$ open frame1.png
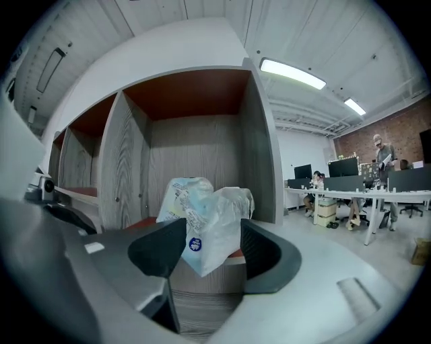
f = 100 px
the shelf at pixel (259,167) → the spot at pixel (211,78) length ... 173 millimetres
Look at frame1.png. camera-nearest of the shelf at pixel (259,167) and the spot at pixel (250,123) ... the shelf at pixel (259,167)
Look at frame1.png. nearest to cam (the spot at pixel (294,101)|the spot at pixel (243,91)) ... the spot at pixel (243,91)
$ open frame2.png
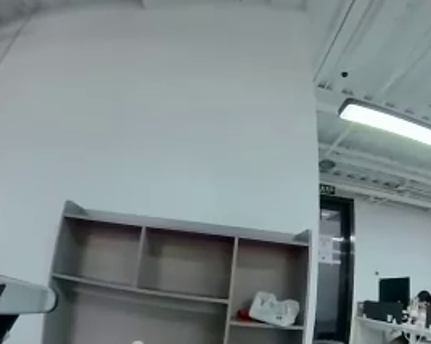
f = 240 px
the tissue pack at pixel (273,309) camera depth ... 669 millimetres
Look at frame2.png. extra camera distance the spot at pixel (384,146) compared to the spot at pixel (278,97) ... 1508 millimetres
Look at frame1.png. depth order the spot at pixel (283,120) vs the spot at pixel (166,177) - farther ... the spot at pixel (283,120)
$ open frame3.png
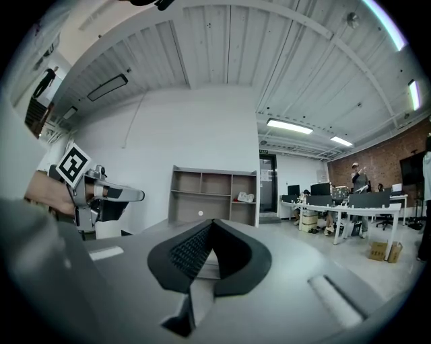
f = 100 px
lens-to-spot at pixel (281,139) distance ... 2745 millimetres
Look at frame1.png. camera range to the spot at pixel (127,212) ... 155 millimetres
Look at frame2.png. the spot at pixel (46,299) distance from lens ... 168 millimetres
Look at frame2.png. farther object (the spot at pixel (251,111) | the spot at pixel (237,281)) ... the spot at pixel (251,111)
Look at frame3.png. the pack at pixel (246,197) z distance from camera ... 962 millimetres
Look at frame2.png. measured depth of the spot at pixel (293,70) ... 1279 millimetres
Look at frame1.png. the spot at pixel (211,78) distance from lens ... 141 millimetres
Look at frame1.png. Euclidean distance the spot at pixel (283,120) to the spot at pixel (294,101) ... 919 millimetres
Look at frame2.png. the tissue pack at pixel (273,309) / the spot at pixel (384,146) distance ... 2869 millimetres
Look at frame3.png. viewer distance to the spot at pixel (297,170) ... 3709 millimetres
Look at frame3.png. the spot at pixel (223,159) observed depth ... 1160 millimetres
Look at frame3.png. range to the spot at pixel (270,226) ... 2891 millimetres
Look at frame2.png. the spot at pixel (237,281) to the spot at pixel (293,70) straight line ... 1109 millimetres
